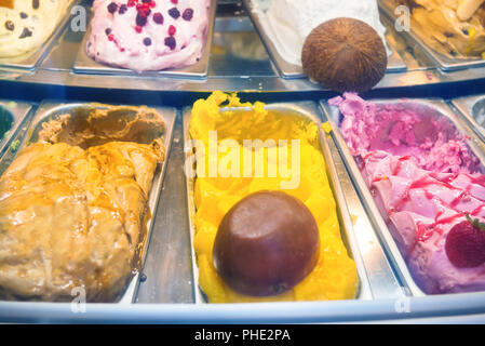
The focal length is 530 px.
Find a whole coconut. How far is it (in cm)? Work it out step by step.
Location: (345, 55)
Edge pixels: (304, 48), (387, 64)
Size in pixels = √((387 - 304)² + (64 - 48)²) = 85 px
Actual size ≈ 10.7 cm
Depth = focal length × actual size / size in pixels = 530 × 10.7 / 85 = 66.7 cm
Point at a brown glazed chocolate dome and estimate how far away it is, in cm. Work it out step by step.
Location: (266, 244)
Edge pixels: (224, 280), (308, 209)
Size in pixels = √((308 - 224)² + (280 - 209)²) = 110 px
Actual size ≈ 10.1 cm
Depth = focal length × actual size / size in pixels = 530 × 10.1 / 110 = 48.7 cm
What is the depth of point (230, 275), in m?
0.50
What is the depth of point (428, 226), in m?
0.56
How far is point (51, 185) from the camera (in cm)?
53.4
